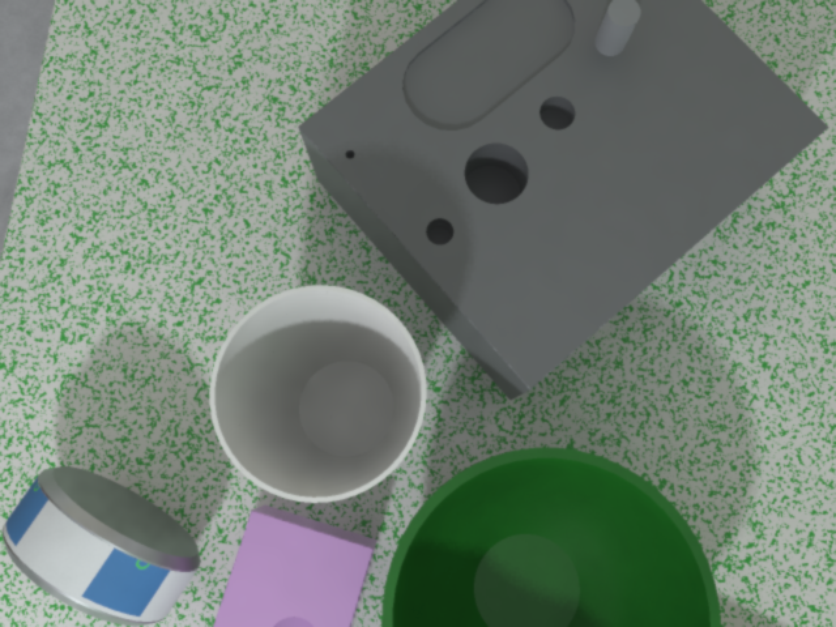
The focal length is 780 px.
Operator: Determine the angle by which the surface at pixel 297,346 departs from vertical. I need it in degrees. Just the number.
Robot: 8
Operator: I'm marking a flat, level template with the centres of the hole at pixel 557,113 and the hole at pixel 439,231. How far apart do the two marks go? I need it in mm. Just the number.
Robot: 81
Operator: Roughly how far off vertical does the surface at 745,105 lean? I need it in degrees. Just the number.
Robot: 90
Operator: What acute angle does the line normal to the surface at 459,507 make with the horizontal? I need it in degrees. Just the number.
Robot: 32
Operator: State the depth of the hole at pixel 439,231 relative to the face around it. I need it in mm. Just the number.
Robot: 15
